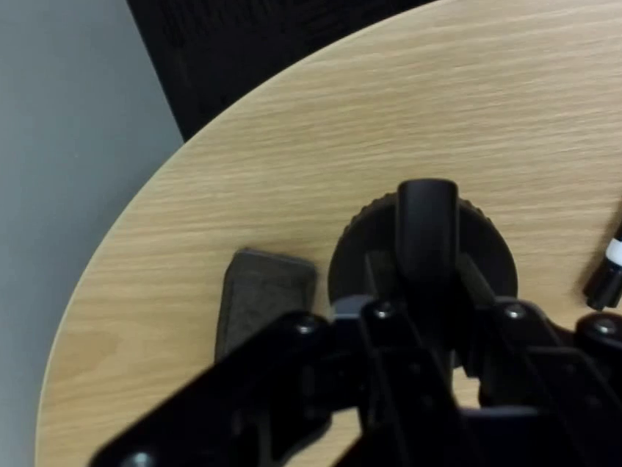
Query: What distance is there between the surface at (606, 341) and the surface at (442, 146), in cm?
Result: 18.8 cm
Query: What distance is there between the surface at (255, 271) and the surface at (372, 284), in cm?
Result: 15.9 cm
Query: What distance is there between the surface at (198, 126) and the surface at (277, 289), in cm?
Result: 82.5 cm
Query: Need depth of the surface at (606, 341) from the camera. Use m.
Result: 0.113 m
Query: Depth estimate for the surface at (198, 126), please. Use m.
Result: 1.064 m
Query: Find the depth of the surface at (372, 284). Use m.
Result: 0.152 m
